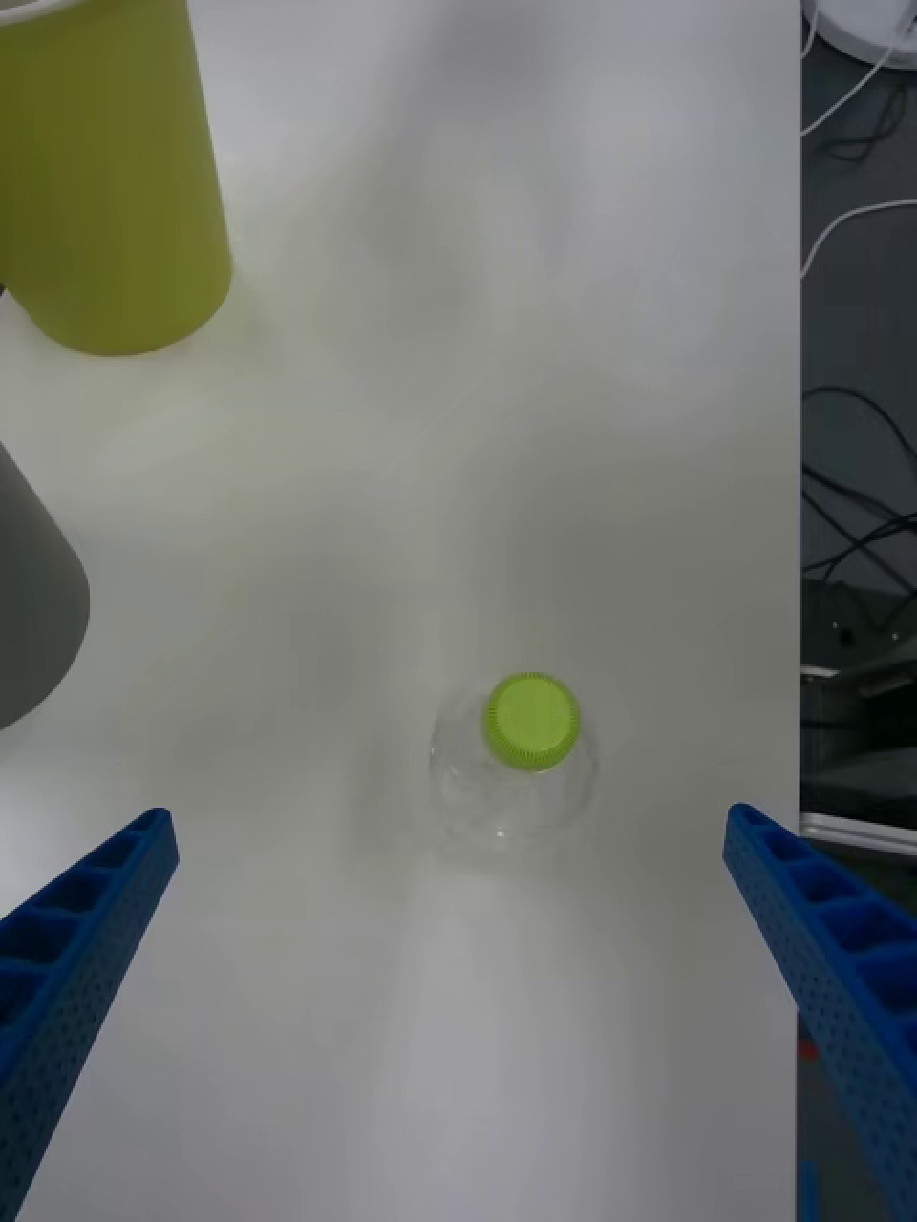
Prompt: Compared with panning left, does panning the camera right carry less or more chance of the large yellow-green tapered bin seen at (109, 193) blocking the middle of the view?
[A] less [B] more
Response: [A]

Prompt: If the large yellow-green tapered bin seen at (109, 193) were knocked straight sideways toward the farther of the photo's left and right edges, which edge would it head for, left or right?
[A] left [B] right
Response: [B]

